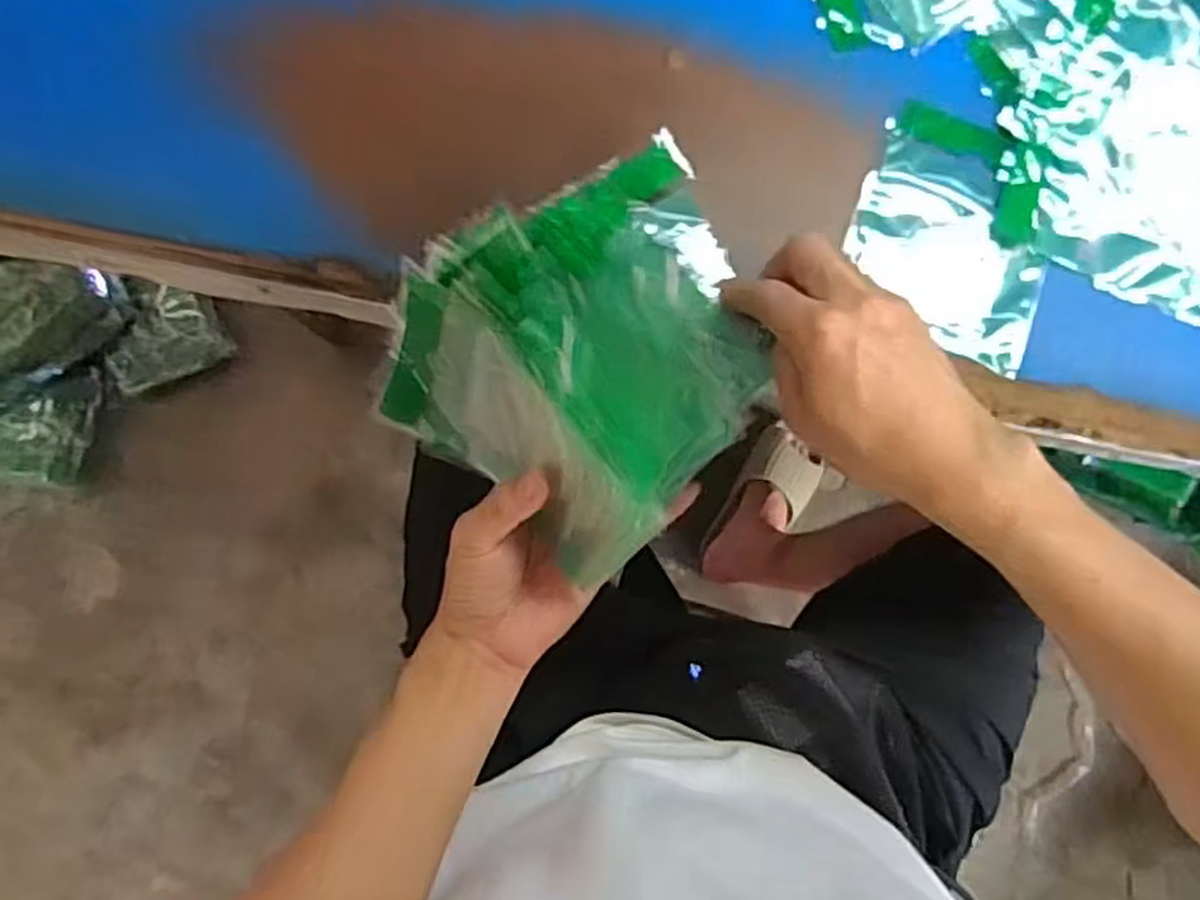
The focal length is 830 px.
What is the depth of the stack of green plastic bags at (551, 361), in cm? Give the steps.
Edge pixels: (684, 160), (429, 454)
Real span ≈ 19.4 cm
Span in the image = √((684 − 429)² + (454 − 160)²) = 389 px
Distance from the camera = focal length × real span / span in the image = 830 × 19.4 / 389 = 41.4 cm
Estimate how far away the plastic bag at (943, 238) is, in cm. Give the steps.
Edge pixels: (995, 132), (924, 322)
Real span ≈ 11.1 cm
Span in the image = √((995 − 924)² + (322 − 132)²) = 203 px
Distance from the camera = focal length × real span / span in the image = 830 × 11.1 / 203 = 45.4 cm
